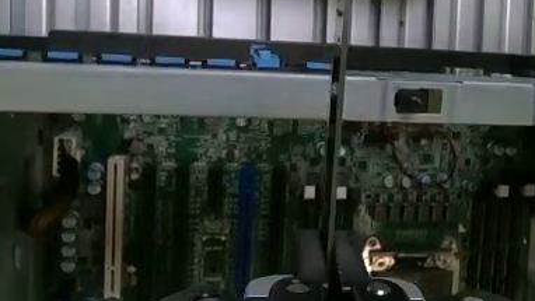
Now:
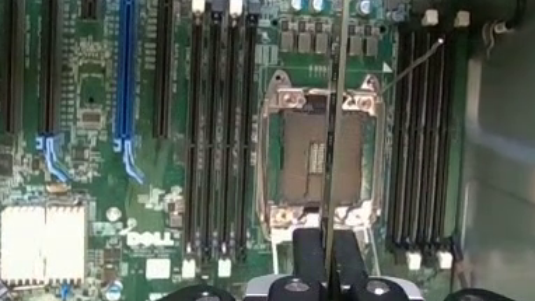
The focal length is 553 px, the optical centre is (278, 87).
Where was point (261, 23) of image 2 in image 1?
[356, 197]
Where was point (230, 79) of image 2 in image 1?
hidden
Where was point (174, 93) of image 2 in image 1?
[284, 260]
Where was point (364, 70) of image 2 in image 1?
[443, 232]
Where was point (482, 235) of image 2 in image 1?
out of view
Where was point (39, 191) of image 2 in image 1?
out of view
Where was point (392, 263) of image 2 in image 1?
out of view
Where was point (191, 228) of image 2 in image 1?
out of view
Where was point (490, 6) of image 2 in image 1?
out of view
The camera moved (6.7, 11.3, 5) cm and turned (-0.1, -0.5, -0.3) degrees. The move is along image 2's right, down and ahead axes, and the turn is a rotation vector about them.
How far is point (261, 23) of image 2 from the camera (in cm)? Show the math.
Same point in image 1: (356, 197)
Lens distortion: small
Without the rotation = (356, 197) rotated by (0.1, 0.5, 0.3) degrees = (360, 197)
Disparity in y = 197 - 23 = 174 px
Pixels from centre = 197 - 87 = 110 px
Depth = (focal length * move down - pixels from centre * move ahead) / disparity = (553 * 11.3 - 110 * 5) / 174 = (6248.9 - 550) / 174 = 5698.9 / 174 = 32.8 cm
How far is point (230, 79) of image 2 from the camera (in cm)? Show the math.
Same point in image 1: hidden, so can't triangulate
Estimated depth: about 32.4 cm
